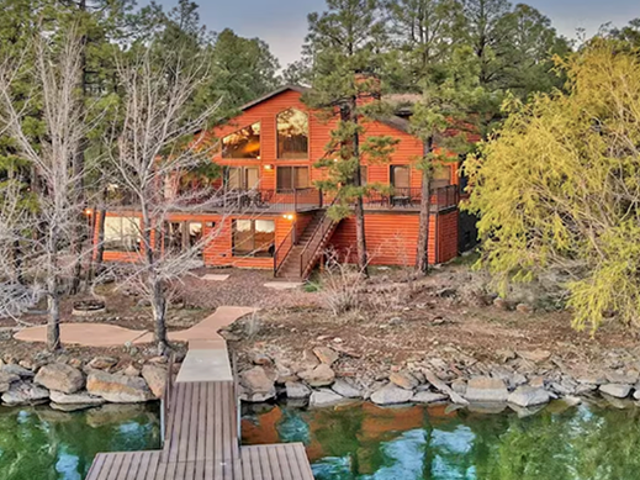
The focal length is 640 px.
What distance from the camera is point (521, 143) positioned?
1547cm

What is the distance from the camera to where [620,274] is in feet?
47.8

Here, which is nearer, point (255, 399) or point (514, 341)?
point (255, 399)

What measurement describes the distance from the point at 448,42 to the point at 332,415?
1361 cm

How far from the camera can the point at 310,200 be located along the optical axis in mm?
26021

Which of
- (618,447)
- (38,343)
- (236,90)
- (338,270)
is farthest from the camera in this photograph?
(236,90)

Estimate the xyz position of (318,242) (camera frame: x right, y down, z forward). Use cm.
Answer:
(-5, 9, 2396)

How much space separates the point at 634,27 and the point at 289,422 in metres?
23.7

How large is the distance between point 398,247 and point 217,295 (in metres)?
8.10

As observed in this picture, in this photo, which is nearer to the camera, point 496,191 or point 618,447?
point 618,447

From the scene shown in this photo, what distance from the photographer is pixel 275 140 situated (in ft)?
91.6

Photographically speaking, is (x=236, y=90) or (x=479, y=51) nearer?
(x=479, y=51)

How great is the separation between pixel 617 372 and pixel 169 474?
1013cm

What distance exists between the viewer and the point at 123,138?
52.1 feet

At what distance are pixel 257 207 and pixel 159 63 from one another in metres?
7.04

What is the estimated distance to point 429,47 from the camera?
827 inches

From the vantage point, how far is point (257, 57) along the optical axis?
45540 mm

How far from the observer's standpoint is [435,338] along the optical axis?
15826 mm

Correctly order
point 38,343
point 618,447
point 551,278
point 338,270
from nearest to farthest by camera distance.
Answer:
point 618,447 < point 38,343 < point 551,278 < point 338,270

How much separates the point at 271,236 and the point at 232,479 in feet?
55.1

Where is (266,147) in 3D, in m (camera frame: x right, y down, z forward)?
(-2.33, -4.05, 28.08)

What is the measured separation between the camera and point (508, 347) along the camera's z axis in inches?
611

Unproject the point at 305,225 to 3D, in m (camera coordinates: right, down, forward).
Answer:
(-0.59, -0.59, 25.43)
